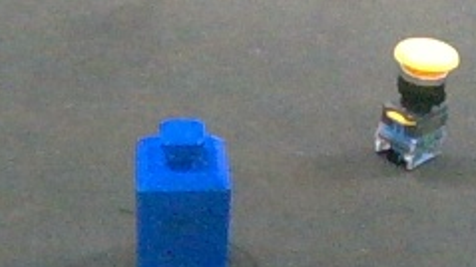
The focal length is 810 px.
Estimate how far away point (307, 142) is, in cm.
55.5
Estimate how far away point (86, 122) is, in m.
0.58
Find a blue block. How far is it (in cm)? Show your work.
Pixel: (180, 164)
Edges: (136, 209), (230, 209)
Apparent size = 230 − 136 = 94 px
True size ≈ 4.5 cm
Distance from the camera = focal length × true size / apparent size = 810 × 4.5 / 94 = 38.8 cm
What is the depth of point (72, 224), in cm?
47.1
